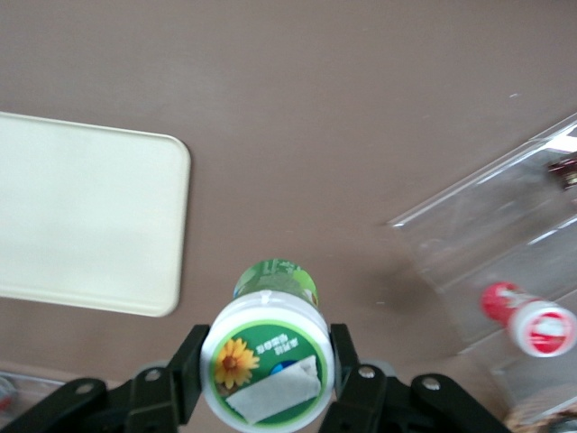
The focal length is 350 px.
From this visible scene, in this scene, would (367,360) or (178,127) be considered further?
(367,360)

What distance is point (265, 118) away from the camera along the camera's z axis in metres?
0.486

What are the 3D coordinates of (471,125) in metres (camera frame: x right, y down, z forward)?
(0.251, -0.128, 0.485)

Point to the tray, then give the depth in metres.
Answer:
[86,216], 0.505 metres

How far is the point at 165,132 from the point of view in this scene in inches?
19.27

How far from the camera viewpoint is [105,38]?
472 mm

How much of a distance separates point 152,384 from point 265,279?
8.1 centimetres

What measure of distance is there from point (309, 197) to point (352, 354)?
392mm

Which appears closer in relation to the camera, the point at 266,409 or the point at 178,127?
the point at 266,409

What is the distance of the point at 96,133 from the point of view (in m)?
0.488

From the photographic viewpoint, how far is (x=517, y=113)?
0.482 metres

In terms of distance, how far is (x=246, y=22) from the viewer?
468mm

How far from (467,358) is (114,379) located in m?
0.554

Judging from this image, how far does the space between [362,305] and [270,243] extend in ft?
0.552

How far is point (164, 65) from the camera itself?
476 millimetres

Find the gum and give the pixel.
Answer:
[270,352]

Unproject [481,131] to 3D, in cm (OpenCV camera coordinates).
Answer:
(26.7, -12.1, 48.6)

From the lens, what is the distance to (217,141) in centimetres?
49.1

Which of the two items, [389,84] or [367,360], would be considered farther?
[367,360]
